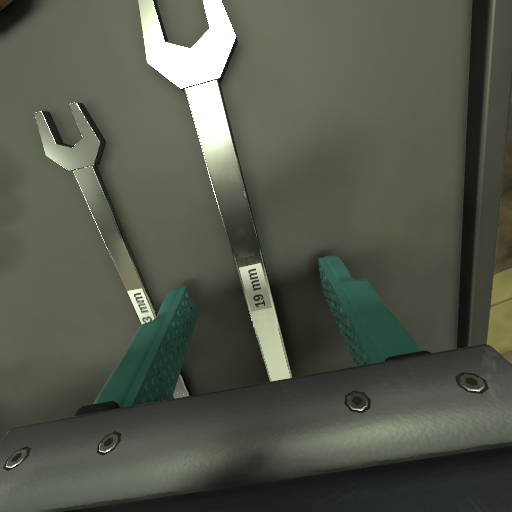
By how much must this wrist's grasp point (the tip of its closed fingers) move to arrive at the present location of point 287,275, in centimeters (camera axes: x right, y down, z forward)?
(1.9, -0.6, 1.7)

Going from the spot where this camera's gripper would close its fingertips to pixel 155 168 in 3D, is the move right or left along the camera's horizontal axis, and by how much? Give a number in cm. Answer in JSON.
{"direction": "left", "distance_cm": 5.1}

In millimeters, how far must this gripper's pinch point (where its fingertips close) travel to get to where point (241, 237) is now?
28

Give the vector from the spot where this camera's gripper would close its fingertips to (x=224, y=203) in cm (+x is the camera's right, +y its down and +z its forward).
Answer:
(-1.6, -4.4, -0.6)

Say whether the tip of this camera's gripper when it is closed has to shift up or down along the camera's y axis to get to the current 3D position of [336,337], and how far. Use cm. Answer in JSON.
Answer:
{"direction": "down", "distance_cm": 3.6}

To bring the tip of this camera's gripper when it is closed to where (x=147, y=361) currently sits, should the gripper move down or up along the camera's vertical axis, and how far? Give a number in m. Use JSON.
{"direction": "down", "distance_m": 0.020}

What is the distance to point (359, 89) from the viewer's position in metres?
0.13

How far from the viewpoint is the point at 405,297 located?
0.17 metres

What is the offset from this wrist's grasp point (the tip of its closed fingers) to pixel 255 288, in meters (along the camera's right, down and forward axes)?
(0.000, 0.002, 0.013)

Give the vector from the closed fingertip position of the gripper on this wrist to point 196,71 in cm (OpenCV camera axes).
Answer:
(-2.5, -9.7, -2.9)

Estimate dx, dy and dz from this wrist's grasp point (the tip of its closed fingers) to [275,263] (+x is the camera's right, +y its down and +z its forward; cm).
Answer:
(1.2, -1.3, 1.4)

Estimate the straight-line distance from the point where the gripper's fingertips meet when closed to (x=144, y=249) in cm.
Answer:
6.7

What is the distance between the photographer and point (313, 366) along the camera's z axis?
0.20m

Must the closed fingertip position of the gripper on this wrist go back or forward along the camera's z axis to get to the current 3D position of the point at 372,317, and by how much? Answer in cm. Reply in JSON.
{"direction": "back", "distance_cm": 5.9}

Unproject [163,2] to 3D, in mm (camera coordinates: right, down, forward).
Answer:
(-39, -106, 119)

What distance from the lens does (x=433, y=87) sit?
131 millimetres

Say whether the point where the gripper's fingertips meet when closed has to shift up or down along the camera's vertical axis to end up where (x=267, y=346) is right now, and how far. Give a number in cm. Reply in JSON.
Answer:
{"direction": "down", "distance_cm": 4.1}

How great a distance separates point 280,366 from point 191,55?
0.582 ft

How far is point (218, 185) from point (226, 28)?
6.4 centimetres
